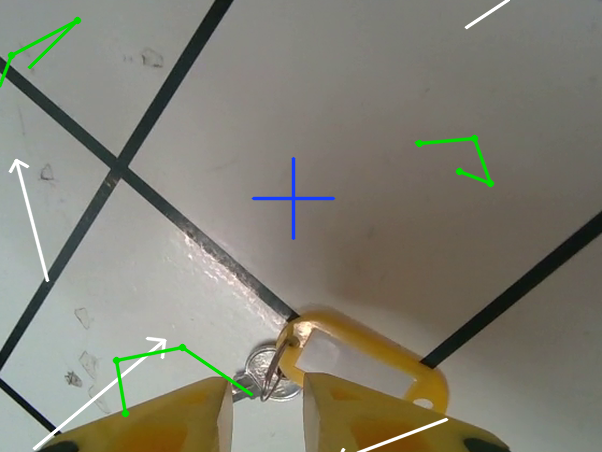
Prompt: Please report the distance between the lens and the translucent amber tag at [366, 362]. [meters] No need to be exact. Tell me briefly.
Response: 0.12 m from the camera.

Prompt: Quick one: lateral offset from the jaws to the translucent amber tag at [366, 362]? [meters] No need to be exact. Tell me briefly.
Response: Probably 0.03 m right.

